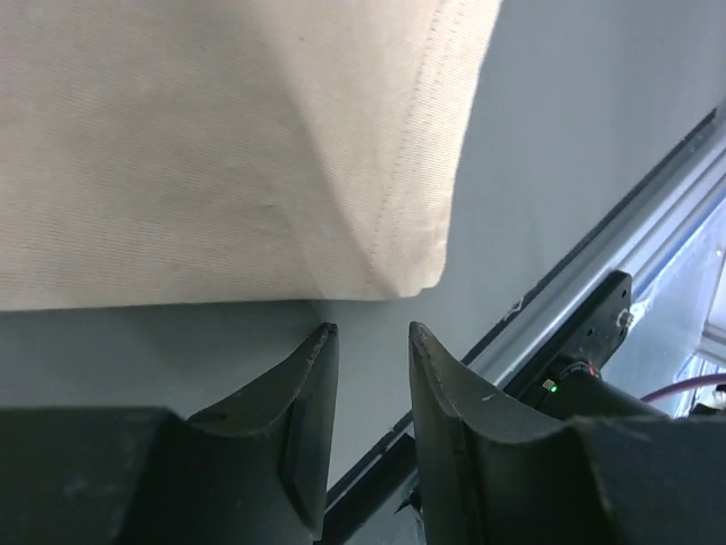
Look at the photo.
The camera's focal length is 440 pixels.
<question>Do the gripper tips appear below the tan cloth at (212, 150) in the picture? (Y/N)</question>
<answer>Y</answer>
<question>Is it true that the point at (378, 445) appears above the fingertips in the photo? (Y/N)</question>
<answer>N</answer>
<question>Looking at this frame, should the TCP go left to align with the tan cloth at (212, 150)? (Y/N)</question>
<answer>Y</answer>
